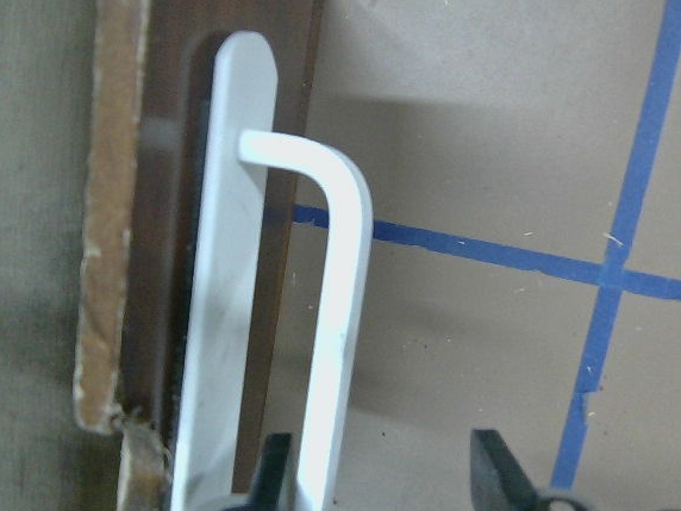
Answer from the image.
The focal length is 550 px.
> How far are the point at x=455, y=83 and the point at x=139, y=197 from each other (metres)? Number only.
0.180
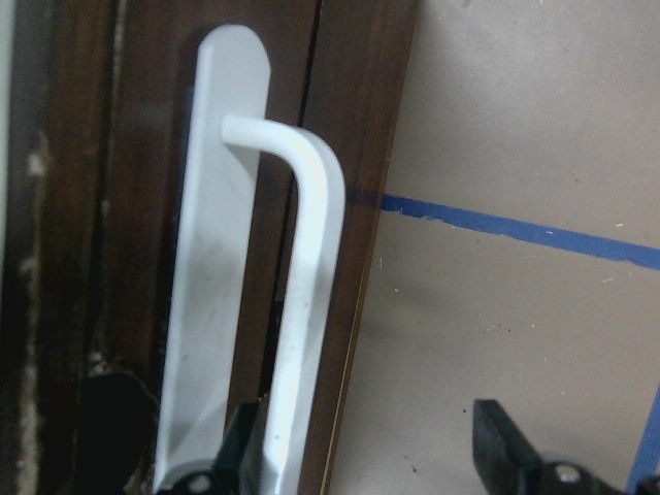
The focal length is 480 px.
> How far are the point at x=453, y=308 and the point at x=206, y=35 from each other (metres)? Number only.
0.200
